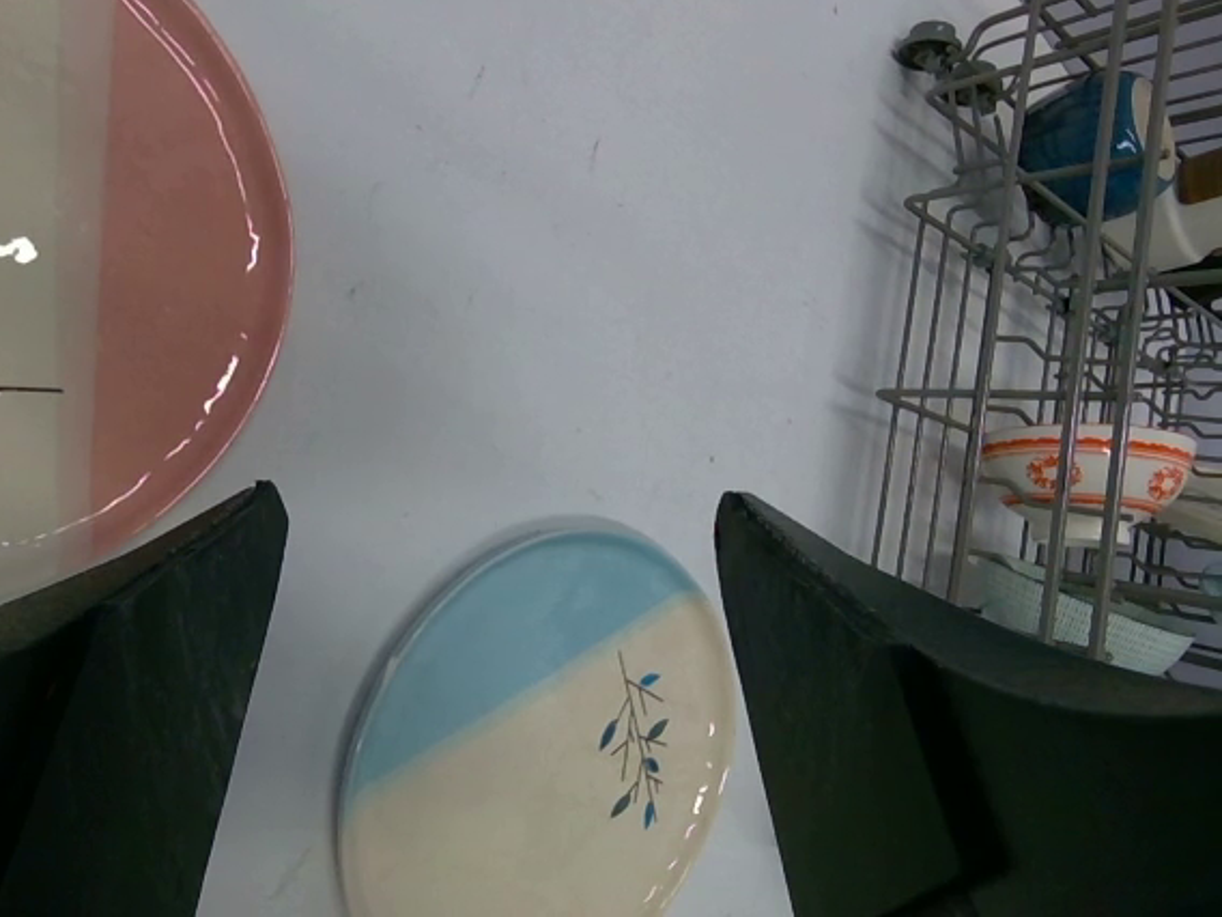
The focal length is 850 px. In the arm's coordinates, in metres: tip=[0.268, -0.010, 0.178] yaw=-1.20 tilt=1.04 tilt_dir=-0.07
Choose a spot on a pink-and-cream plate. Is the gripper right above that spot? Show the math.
Pink-and-cream plate: pixel (61, 250)
Where the gripper would land: (225, 460)
Gap right in the picture: about -0.050 m
Gap up in the picture: about 0.064 m
Picture right, in the arm's axes = (cos(yaw), sin(yaw)) = (cos(-1.20), sin(-1.20)) = (0.362, -0.932)
Picture up, in the arm's axes = (-sin(yaw), cos(yaw)) = (0.932, 0.362)
Move = gap right * picture right + gap up * picture up = -0.050 * (0.362, -0.932) + 0.064 * (0.932, 0.362) = (0.042, 0.070) m
Target = tip + move = (0.268, -0.010) + (0.042, 0.070) = (0.310, 0.060) m
Length of the move = sqrt(0.042^2 + 0.070^2) = 0.082 m
Lined up (within 0.02 m)? 0.082 >= 0.02, so no
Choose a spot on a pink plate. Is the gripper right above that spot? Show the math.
Pink plate: pixel (39, 315)
Where the gripper would land: (225, 460)
Gap right in the picture: about -0.056 m
Gap up in the picture: about 0.044 m
Picture right, in the arm's axes = (cos(yaw), sin(yaw)) = (cos(-1.20), sin(-1.20)) = (0.362, -0.932)
Picture up, in the arm's axes = (-sin(yaw), cos(yaw)) = (0.932, 0.362)
Move = gap right * picture right + gap up * picture up = -0.056 * (0.362, -0.932) + 0.044 * (0.932, 0.362) = (0.021, 0.068) m
Target = tip + move = (0.268, -0.010) + (0.021, 0.068) = (0.289, 0.058) m
Length of the move = sqrt(0.021^2 + 0.068^2) = 0.071 m
Lined up (within 0.02 m)? 0.071 >= 0.02, so no
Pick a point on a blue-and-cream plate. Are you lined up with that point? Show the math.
Blue-and-cream plate: pixel (534, 745)
Where the gripper would land: (225, 460)
Gap right in the picture: about 0.137 m
Gap up in the picture: about -0.126 m
Picture right, in the arm's axes = (cos(yaw), sin(yaw)) = (cos(-1.20), sin(-1.20)) = (0.362, -0.932)
Picture up, in the arm's axes = (-sin(yaw), cos(yaw)) = (0.932, 0.362)
Move = gap right * picture right + gap up * picture up = 0.137 * (0.362, -0.932) + (-0.126) * (0.932, 0.362) = (-0.068, -0.173) m
Target = tip + move = (0.268, -0.010) + (-0.068, -0.173) = (0.200, -0.183) m
Length of the move = sqrt((-0.068)^2 + (-0.173)^2) = 0.186 m
Lined up (within 0.02 m)? 0.186 >= 0.02, so no
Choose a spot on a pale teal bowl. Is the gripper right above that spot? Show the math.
Pale teal bowl: pixel (1061, 612)
Where the gripper would land: (225, 460)
Gap right in the picture: about 0.413 m
Gap up in the picture: about -0.084 m
Picture right, in the arm's axes = (cos(yaw), sin(yaw)) = (cos(-1.20), sin(-1.20)) = (0.362, -0.932)
Picture up, in the arm's axes = (-sin(yaw), cos(yaw)) = (0.932, 0.362)
Move = gap right * picture right + gap up * picture up = 0.413 * (0.362, -0.932) + (-0.084) * (0.932, 0.362) = (0.071, -0.415) m
Target = tip + move = (0.268, -0.010) + (0.071, -0.415) = (0.339, -0.425) m
Length of the move = sqrt(0.071^2 + (-0.415)^2) = 0.421 m
Lined up (within 0.02 m)? 0.421 >= 0.02, so no
